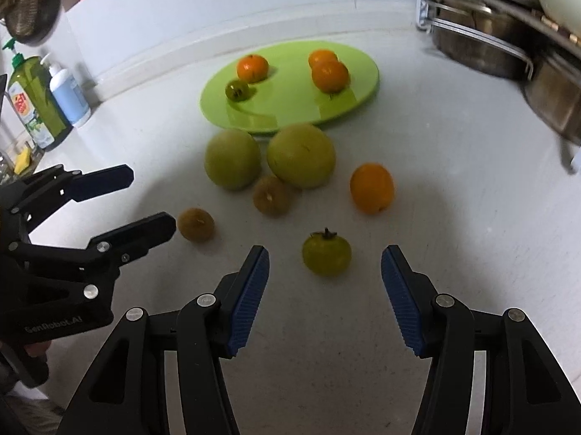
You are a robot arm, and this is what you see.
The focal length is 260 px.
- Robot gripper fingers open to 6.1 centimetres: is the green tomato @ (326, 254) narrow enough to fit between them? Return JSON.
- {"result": true}
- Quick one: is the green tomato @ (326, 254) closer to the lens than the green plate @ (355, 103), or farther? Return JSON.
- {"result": "closer"}
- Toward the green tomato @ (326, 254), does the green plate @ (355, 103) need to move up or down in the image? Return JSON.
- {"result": "down"}
